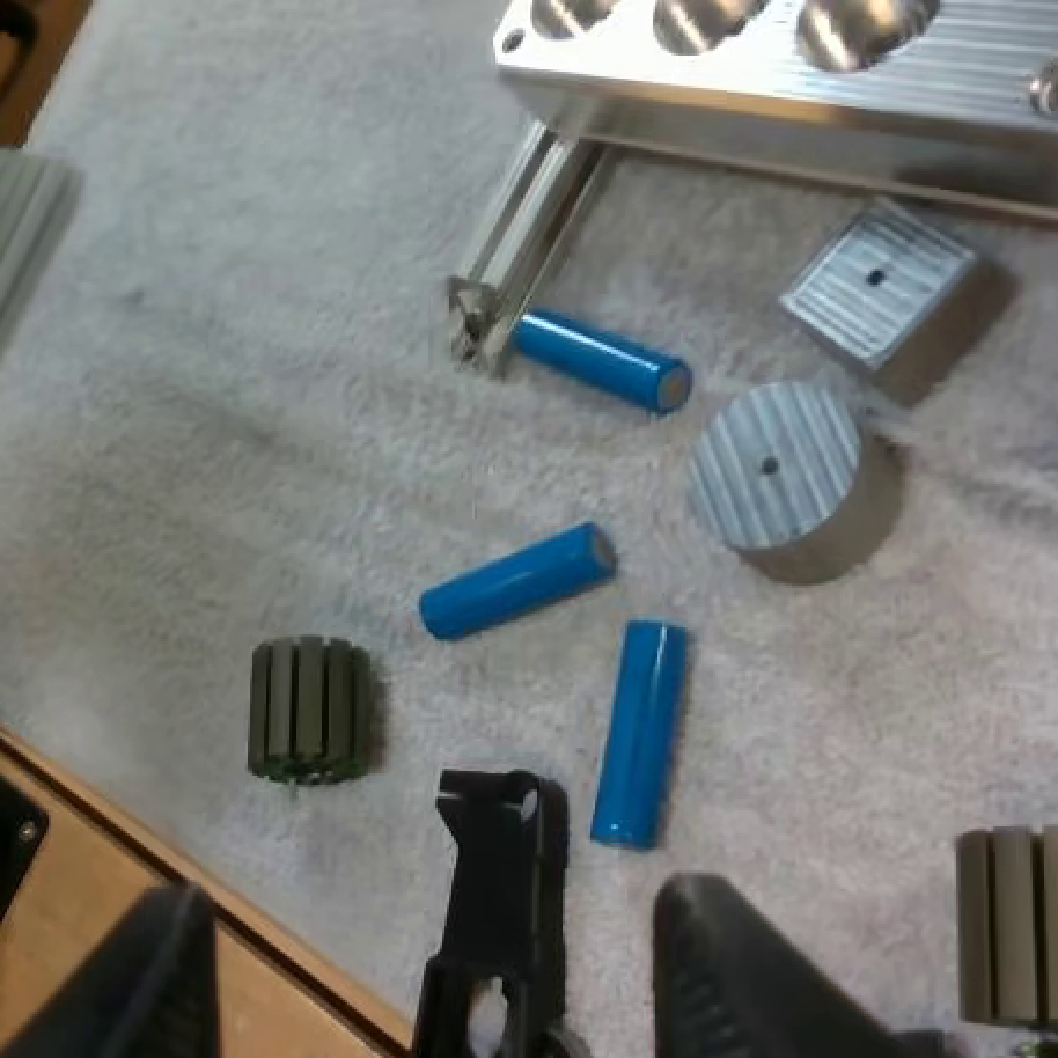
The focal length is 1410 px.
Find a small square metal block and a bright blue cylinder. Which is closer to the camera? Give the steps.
Small square metal block: at (894, 299), depth ≈ 37.7 cm
Bright blue cylinder: at (654, 380), depth ≈ 43.5 cm
Compare the depths: 37.7 < 43.5
Answer: small square metal block
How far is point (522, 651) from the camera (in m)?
0.450
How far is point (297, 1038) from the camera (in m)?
0.455
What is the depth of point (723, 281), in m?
0.449
